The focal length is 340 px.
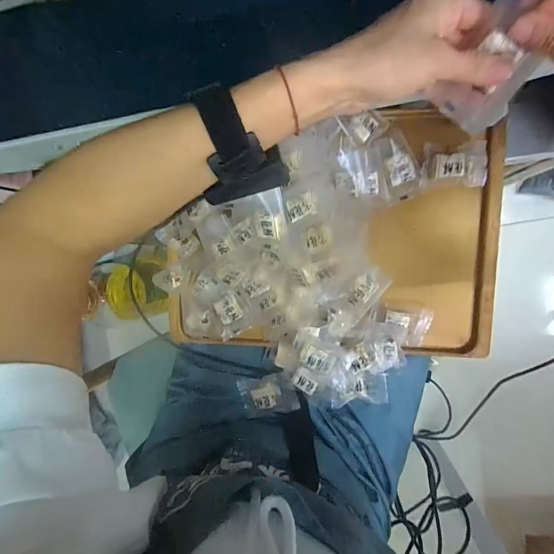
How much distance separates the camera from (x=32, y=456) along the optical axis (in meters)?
0.13

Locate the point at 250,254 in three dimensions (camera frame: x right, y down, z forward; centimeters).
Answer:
(-3.3, -2.8, 41.4)

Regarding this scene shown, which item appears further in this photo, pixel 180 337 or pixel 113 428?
pixel 113 428

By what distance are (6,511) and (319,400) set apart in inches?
14.64

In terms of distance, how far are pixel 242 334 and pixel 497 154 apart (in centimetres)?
39.7

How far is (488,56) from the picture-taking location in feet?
0.70

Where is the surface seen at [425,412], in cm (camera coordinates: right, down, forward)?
(42.3, 38.7, 95.6)

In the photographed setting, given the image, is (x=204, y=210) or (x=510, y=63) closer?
(x=510, y=63)

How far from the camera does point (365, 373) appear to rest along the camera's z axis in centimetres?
43.7

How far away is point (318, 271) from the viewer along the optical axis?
403 millimetres

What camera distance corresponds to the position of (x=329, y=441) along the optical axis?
17.19 inches

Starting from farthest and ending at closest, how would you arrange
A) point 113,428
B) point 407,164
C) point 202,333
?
point 113,428 → point 202,333 → point 407,164

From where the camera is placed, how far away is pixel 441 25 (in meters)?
0.21

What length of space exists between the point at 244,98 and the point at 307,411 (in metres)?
0.37

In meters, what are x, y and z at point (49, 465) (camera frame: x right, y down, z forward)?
(-0.092, 0.076, 0.135)

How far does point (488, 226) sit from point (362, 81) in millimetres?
303

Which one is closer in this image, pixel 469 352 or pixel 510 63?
pixel 510 63

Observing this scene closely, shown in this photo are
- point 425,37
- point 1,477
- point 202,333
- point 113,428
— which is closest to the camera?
point 1,477

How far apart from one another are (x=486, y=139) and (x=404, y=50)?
0.906 feet

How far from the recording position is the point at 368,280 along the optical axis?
16.42 inches

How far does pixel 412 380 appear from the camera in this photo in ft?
1.47

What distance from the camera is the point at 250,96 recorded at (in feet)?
0.65

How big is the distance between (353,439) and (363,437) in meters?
0.01
